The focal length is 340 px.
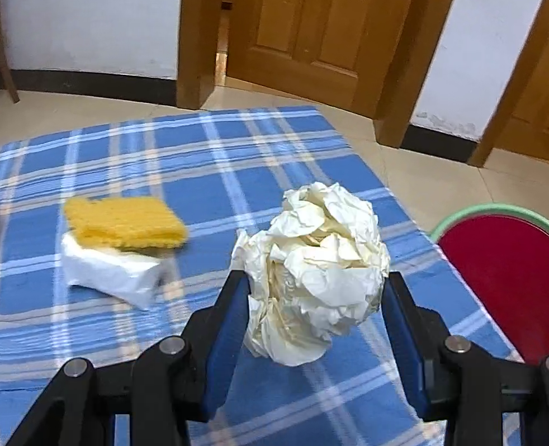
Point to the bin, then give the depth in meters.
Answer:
(514, 280), 0.384 meters

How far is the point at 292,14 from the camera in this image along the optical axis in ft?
4.361

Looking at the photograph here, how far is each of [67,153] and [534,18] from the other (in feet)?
4.856

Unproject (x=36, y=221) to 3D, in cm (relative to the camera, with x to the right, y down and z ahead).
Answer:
(-20.4, 0.4, 24.1)

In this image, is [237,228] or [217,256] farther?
[237,228]

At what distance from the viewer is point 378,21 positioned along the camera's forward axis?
1211 millimetres

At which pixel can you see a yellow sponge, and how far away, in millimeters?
[126,222], 212 millimeters

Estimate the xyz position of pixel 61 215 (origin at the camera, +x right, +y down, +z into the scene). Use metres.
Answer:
(-0.181, -0.002, 0.251)

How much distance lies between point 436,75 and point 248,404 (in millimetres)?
1324

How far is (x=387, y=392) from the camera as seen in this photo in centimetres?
18.9

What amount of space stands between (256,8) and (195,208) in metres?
1.444

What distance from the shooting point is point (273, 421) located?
17.3 centimetres

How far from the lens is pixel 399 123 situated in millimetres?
1309

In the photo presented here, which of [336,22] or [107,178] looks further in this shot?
[336,22]

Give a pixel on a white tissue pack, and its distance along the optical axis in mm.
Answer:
(112, 272), 198 mm

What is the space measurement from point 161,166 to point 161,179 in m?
0.018

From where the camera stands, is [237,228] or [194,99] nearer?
[237,228]

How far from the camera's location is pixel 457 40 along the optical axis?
1.006 m

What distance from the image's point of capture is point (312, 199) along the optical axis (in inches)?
4.61

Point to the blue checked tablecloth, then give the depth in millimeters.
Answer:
(45,353), 174 millimeters

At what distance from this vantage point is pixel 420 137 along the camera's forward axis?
134.0cm
